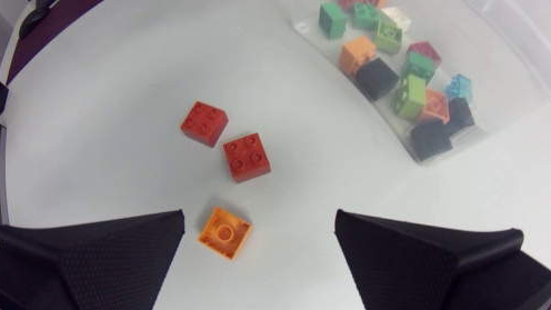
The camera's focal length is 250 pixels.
**Is the orange square duplo brick at (226, 231) nearer the camera than the spot at (283, 78), or is it the reverse? Answer in a sentence.**
Weighing the orange square duplo brick at (226, 231) against the spot at (283, 78) for camera distance, the nearer is the orange square duplo brick at (226, 231).

**Is the spot at (136, 100) nearer the camera than the spot at (463, 170), or is it the reverse? Answer in a sentence.**
Weighing the spot at (136, 100) against the spot at (463, 170) for camera distance, the nearer is the spot at (463, 170).

**Is the spot at (150, 39) nearer the camera than the spot at (299, 177), or is it the reverse? Answer in a sentence.**
Weighing the spot at (150, 39) against the spot at (299, 177) for camera distance, the nearer is the spot at (299, 177).

